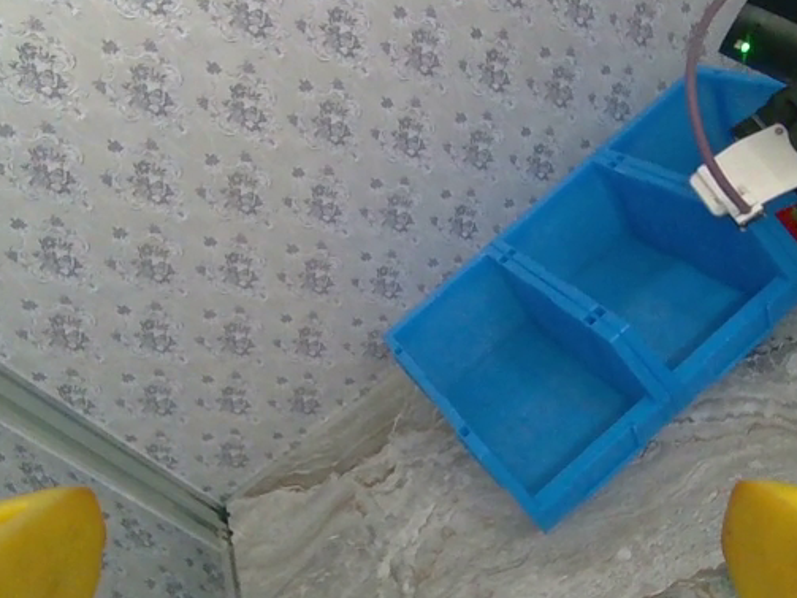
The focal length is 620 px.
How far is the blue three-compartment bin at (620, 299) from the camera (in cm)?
62.5
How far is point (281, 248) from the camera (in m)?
0.68
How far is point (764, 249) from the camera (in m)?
0.52
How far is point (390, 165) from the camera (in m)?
0.68
